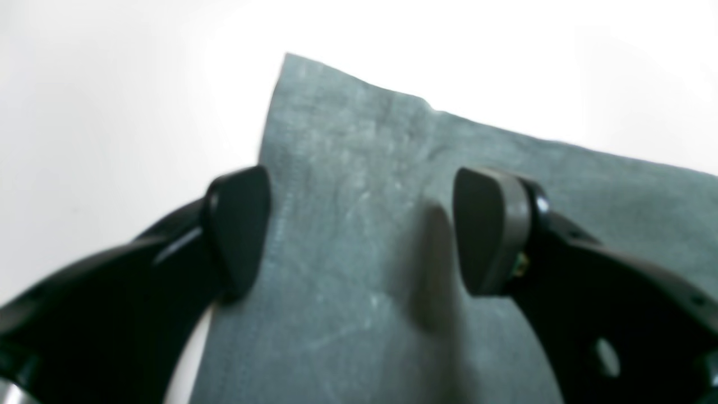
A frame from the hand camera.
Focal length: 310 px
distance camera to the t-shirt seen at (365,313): 4.2 in
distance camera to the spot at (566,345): 2.6 in
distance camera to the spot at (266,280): 4.1 in
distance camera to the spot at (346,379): 4.0 in
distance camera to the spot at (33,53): 4.7 in
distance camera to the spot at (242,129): 5.0 in
